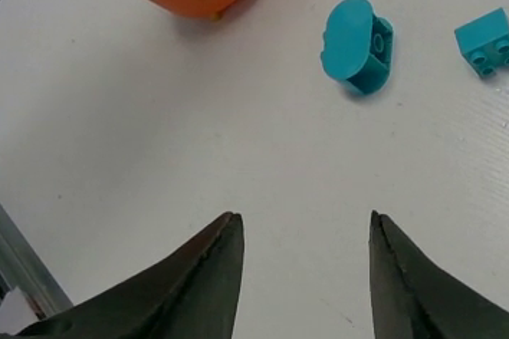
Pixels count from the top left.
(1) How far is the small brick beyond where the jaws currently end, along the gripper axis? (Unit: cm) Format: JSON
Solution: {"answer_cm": 18.6}
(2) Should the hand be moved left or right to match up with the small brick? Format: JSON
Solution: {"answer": "right"}
